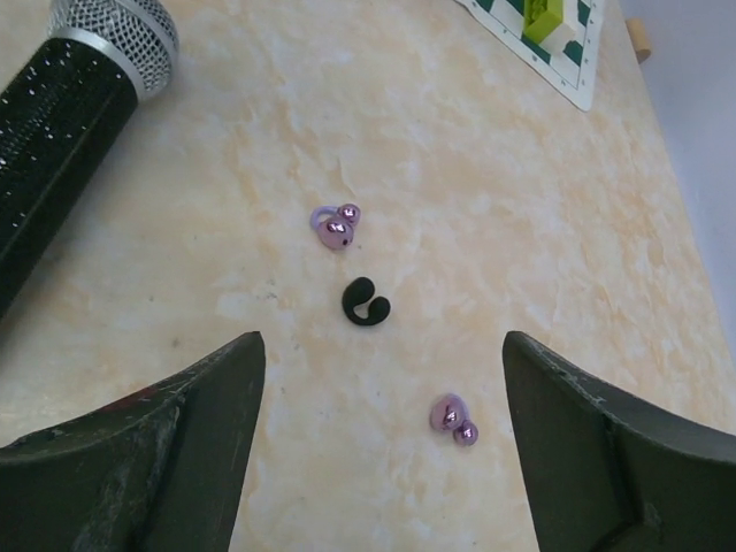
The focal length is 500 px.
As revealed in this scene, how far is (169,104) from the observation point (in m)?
0.26

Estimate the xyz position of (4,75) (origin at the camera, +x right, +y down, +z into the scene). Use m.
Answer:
(-0.160, -0.088, 0.227)

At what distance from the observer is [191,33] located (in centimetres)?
28.1

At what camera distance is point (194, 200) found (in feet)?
0.81

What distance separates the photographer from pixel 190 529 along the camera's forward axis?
0.10 m

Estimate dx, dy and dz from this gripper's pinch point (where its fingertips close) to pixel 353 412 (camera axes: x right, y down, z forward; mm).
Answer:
(-12, 47, 100)

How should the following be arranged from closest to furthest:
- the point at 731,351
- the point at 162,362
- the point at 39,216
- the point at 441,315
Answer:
1. the point at 39,216
2. the point at 162,362
3. the point at 441,315
4. the point at 731,351

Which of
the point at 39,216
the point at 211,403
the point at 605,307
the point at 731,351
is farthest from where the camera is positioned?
the point at 731,351

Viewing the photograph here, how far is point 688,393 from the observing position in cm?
39.0

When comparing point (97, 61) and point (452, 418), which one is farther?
point (452, 418)

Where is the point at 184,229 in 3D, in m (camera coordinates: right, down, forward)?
(-0.087, -0.022, 0.241)

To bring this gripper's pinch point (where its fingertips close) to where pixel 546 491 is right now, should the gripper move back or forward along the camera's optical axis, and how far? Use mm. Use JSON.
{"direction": "back", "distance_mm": 41}

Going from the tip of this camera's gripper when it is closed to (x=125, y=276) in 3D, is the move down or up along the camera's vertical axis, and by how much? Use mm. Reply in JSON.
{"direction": "up", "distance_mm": 21}

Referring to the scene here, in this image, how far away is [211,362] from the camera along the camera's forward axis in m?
0.12

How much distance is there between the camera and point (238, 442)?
12.5 cm

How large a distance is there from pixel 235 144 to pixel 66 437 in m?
0.21

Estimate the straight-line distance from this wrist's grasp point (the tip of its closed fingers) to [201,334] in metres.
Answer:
0.11

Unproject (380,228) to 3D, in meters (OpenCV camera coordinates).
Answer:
(0.008, -0.028, 0.297)

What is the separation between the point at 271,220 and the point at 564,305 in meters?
0.22

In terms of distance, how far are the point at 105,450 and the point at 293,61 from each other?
0.29 metres

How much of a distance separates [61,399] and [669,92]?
0.65 m

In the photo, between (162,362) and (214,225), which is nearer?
(162,362)

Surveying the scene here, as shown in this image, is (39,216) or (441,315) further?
(441,315)

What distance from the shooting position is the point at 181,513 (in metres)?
0.09

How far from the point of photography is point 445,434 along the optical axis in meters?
0.27

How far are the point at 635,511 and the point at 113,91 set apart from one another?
0.23 m

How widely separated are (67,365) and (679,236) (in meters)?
0.51
